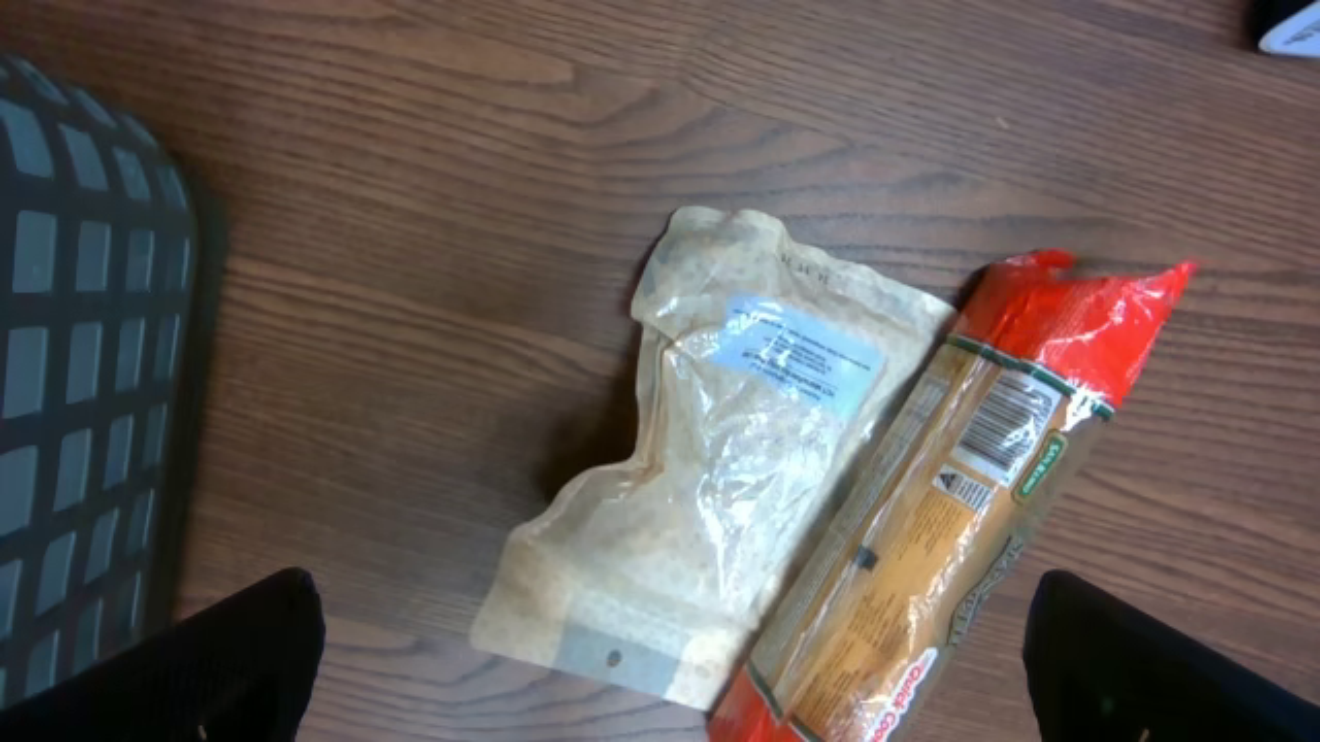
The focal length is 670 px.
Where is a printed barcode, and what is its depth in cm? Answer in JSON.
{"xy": [1005, 429], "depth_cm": 27.0}
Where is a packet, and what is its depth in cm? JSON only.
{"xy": [790, 339], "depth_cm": 28.6}
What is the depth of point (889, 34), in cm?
30.6
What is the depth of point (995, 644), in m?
0.343
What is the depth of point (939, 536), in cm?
27.2
